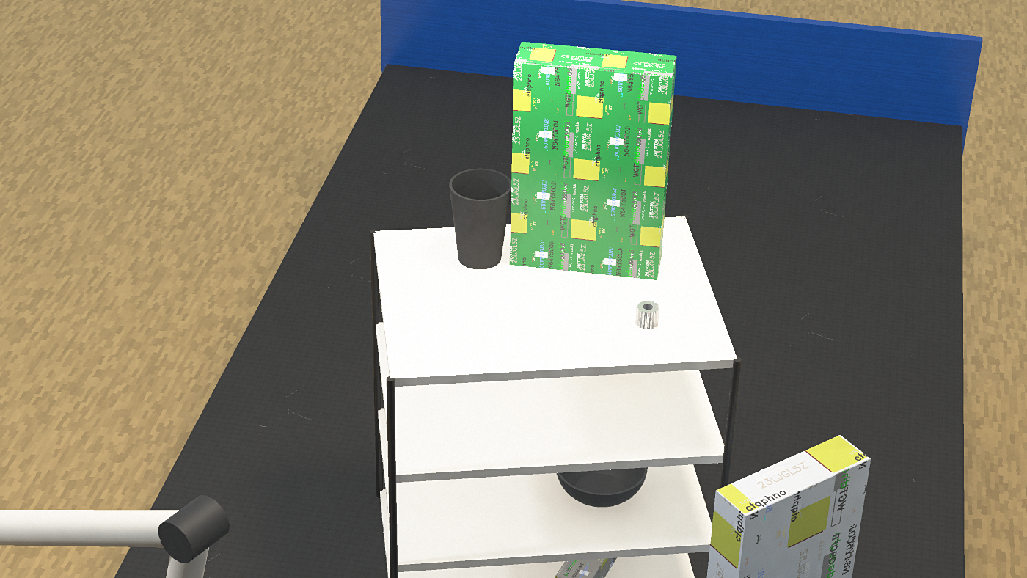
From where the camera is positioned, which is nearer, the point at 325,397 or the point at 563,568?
the point at 563,568

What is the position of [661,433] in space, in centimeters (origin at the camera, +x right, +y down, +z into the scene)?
(17.9, 17.4, 233.5)

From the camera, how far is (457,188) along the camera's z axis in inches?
92.63

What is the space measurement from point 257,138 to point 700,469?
236.6cm

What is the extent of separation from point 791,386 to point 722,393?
0.11 m

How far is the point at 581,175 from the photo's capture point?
229.0 cm

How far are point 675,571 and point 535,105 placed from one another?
0.68m

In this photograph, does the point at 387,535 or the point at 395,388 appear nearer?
the point at 395,388

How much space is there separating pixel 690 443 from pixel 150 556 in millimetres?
758

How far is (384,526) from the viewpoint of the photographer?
8.558 feet

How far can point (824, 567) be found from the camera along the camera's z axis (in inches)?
93.05

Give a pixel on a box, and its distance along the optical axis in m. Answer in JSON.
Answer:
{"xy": [590, 159], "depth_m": 2.276}

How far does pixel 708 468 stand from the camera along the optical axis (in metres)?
2.74

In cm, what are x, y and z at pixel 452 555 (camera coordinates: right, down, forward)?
(-7.4, 32.5, 235.4)

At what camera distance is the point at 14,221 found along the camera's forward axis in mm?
4489

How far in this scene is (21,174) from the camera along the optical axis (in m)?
4.66

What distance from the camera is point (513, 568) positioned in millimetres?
2545

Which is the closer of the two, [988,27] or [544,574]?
[544,574]

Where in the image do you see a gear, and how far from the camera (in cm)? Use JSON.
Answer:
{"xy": [647, 315], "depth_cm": 225.7}
